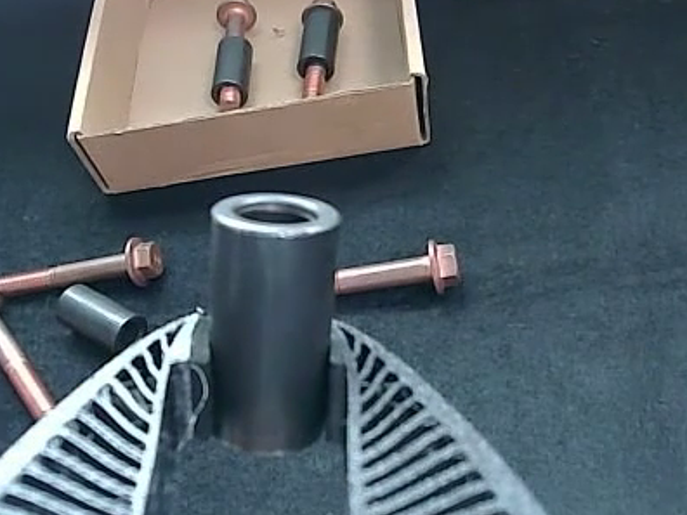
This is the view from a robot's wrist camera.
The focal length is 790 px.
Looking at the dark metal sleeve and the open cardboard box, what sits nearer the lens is the dark metal sleeve.
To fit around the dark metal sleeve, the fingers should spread 2 centimetres.
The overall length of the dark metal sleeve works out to 4 centimetres.
